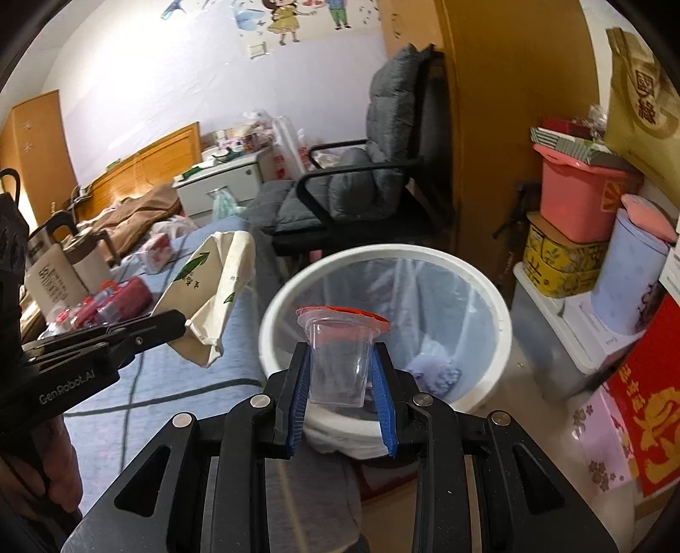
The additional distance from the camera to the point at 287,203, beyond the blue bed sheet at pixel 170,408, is 20 in.
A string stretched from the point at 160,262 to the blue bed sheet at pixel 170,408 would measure 13 in.
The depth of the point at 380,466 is 13 in.
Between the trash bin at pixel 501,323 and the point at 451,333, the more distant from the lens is the point at 451,333.
